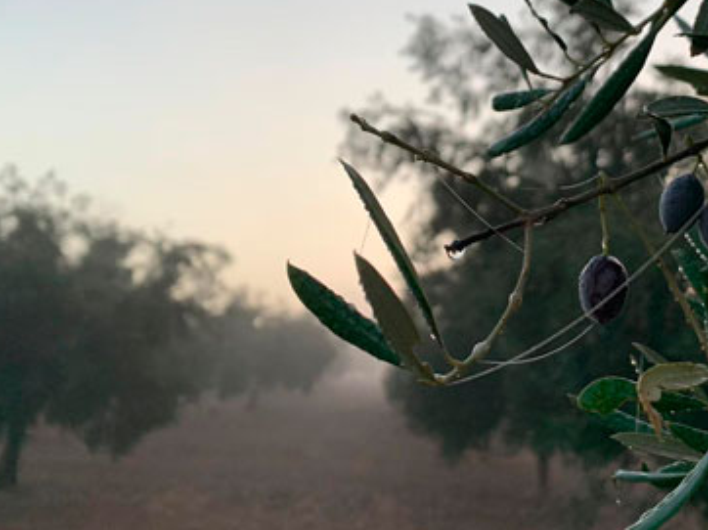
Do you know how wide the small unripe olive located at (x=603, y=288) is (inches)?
0.6
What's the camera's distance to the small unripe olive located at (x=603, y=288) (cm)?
44.7
